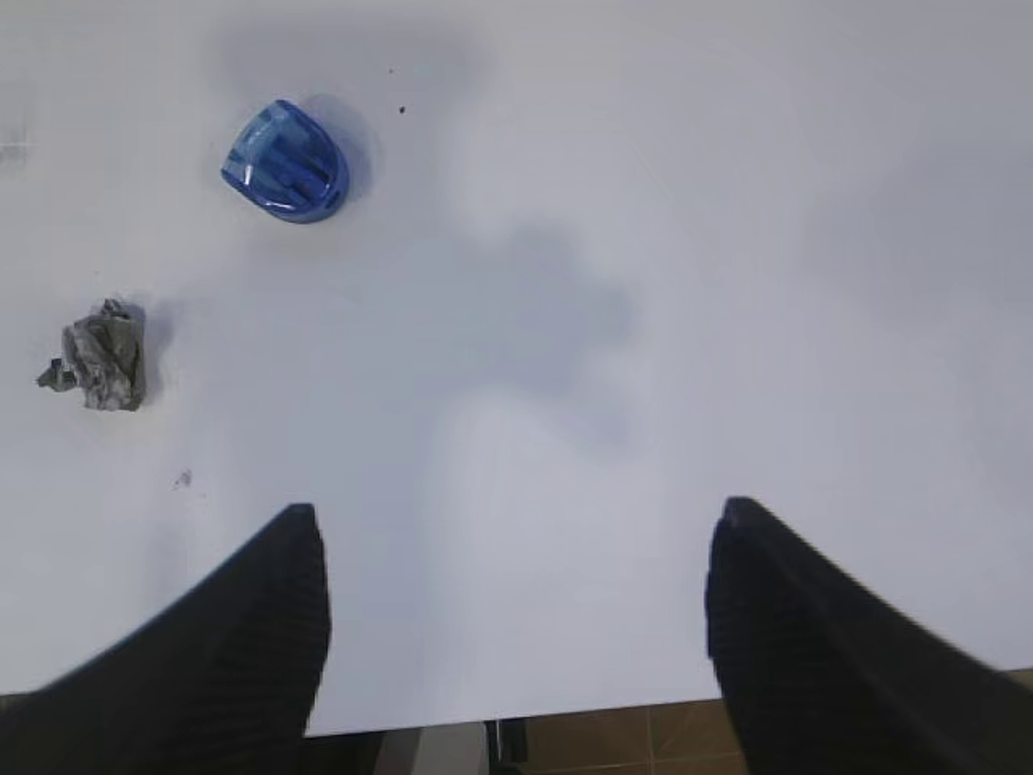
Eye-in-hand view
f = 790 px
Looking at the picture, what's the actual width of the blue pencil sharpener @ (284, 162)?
41 mm
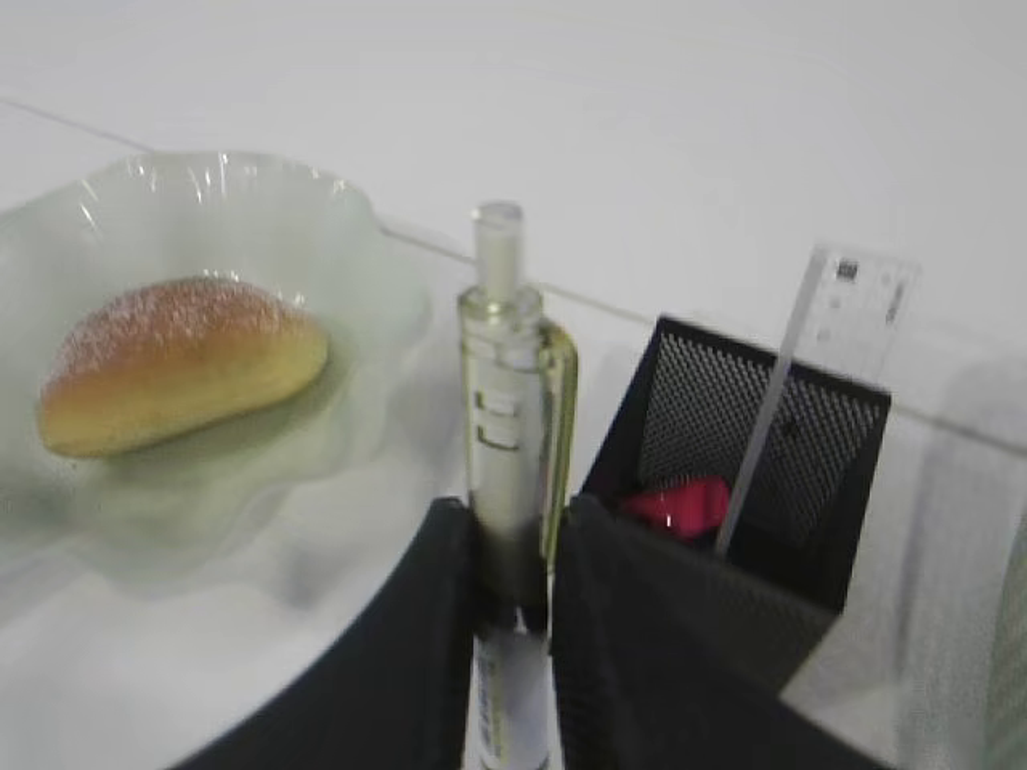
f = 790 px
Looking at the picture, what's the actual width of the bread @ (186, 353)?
60 mm
